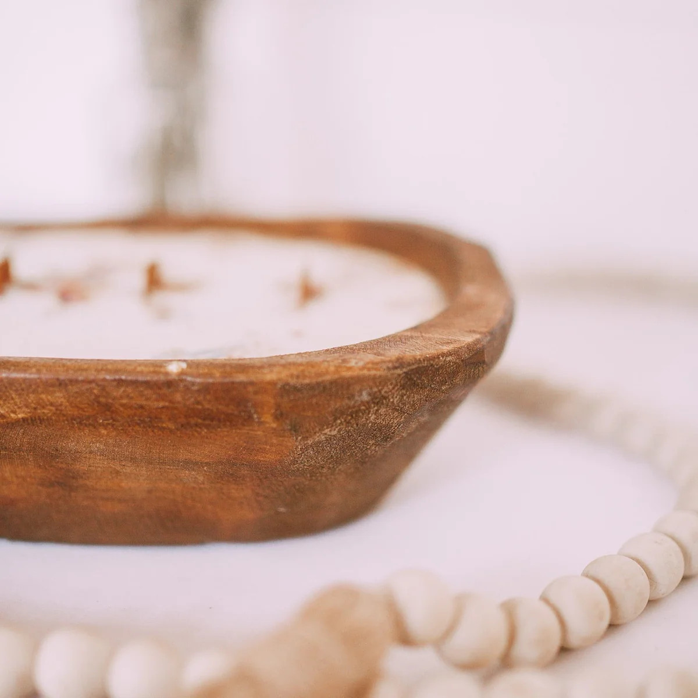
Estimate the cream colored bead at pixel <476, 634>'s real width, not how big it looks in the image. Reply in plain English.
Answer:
Approximately 0.6 inches.
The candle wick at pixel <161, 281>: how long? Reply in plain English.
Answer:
0.6 inches, roughly.
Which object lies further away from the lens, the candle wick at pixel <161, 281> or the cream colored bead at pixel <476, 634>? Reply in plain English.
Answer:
The candle wick lies farther out.
